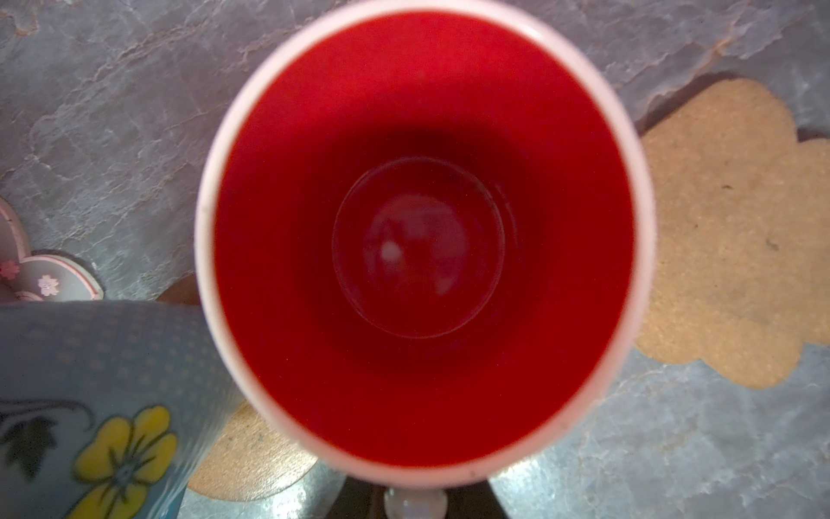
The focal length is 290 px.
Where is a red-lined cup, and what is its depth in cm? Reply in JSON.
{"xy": [425, 219], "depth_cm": 12.7}
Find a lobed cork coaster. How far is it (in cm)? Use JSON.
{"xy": [739, 307], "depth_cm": 13.3}
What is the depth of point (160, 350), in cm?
9.0
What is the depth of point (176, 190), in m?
0.152
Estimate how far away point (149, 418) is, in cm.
7.6
